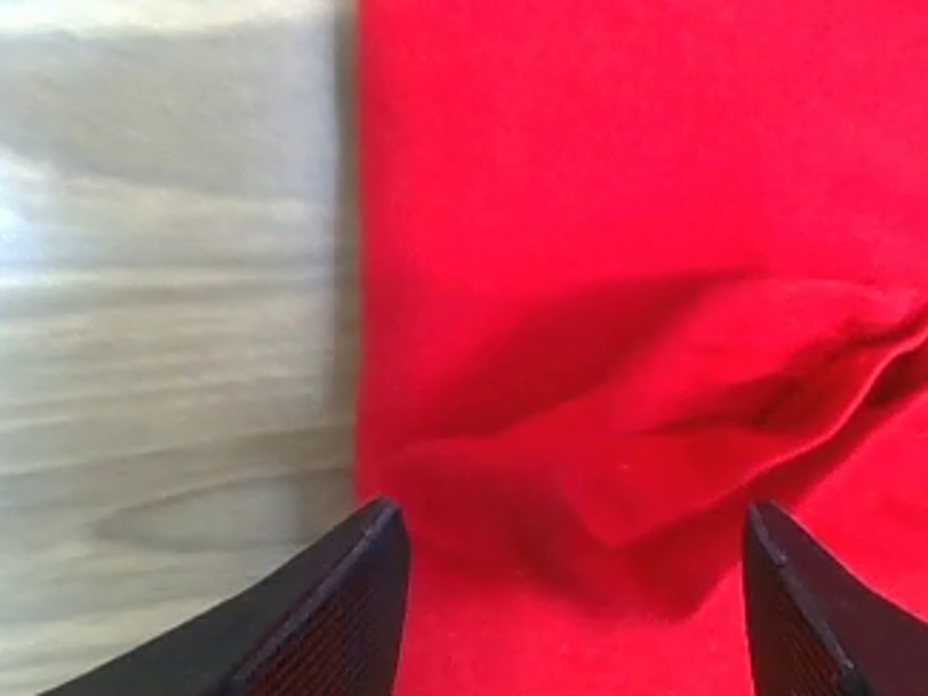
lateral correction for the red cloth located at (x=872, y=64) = 2.3 inches to the right
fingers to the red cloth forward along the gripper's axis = 4.4 inches
